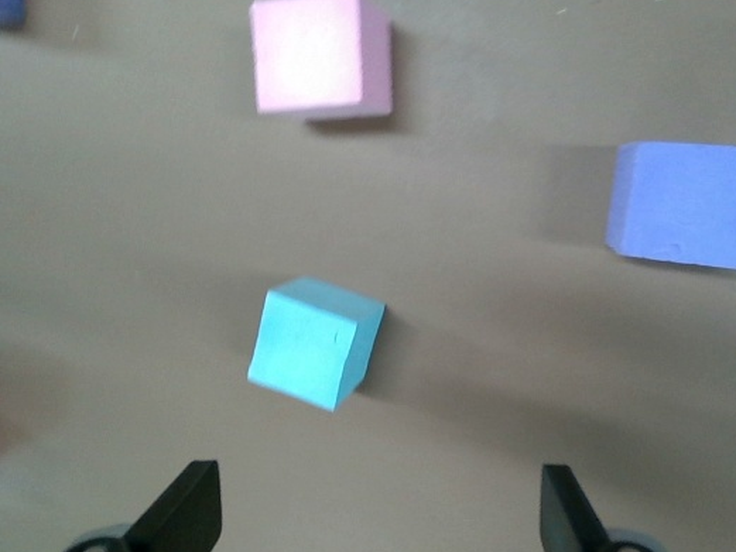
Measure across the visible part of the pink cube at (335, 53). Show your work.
Actual size ~ 8.6 cm
Edges: (253, 59), (391, 50)
Size in the image = sqrt((391 - 253)**2 + (59 - 50)**2) = 138 px
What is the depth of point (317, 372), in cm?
33.7
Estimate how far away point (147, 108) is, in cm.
39.9
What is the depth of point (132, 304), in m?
0.430
